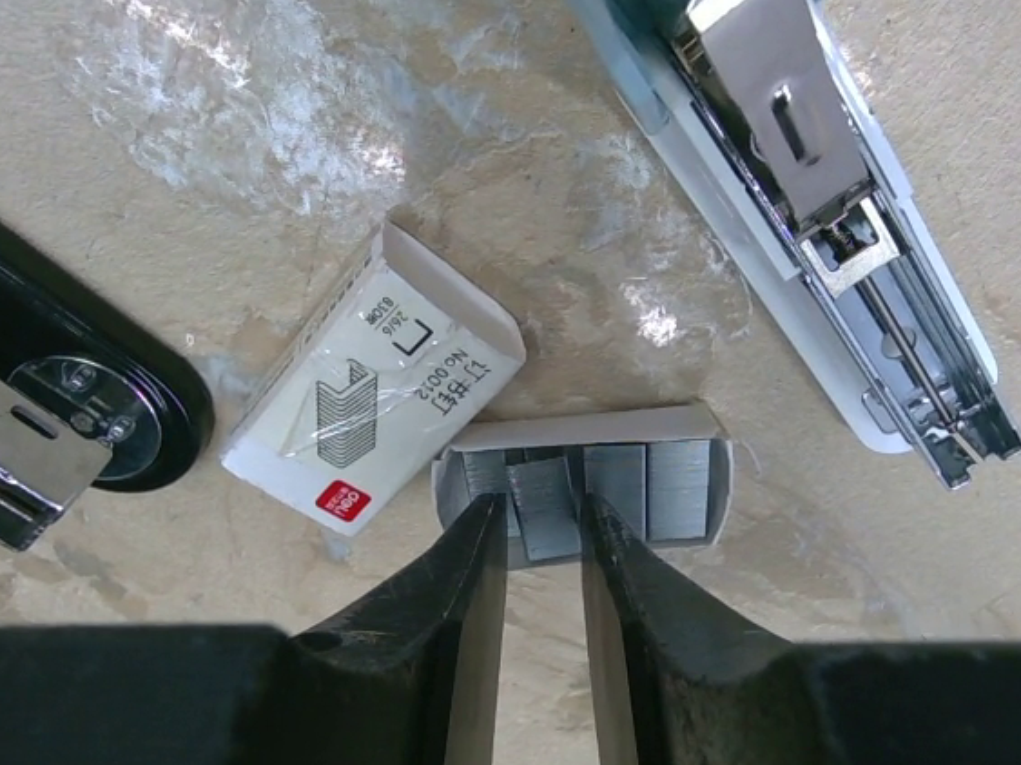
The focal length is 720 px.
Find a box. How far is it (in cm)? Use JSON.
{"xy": [408, 348], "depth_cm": 12.2}
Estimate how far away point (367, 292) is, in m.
0.12
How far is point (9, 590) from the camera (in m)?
0.17
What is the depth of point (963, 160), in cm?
12.6
